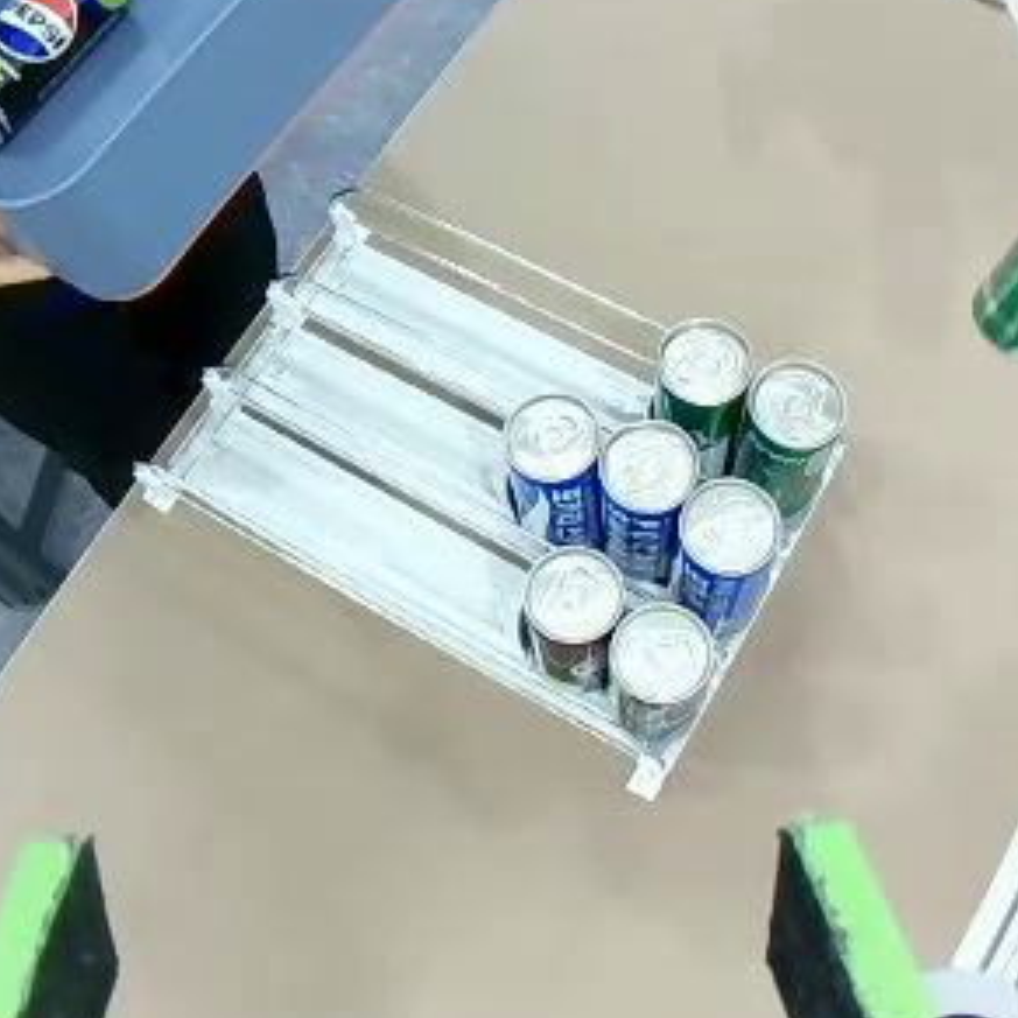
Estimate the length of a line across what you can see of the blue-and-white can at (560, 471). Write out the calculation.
Physical span ≈ 4.5 cm
Opposite edges: (510, 474), (597, 470)
Span in pixels = √((597 - 510)² + (474 - 470)²) = 87 px
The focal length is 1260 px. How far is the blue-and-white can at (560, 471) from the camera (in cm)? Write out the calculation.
Depth = focal length × physical span / span in pixels = 1260 × 4.5 / 87 = 65.2 cm
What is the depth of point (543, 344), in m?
0.822
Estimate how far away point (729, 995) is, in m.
0.657
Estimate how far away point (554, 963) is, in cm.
67.6
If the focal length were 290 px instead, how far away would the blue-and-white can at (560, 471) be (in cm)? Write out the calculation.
Depth = focal length × physical span / span in pixels = 290 × 4.5 / 87 = 15.0 cm
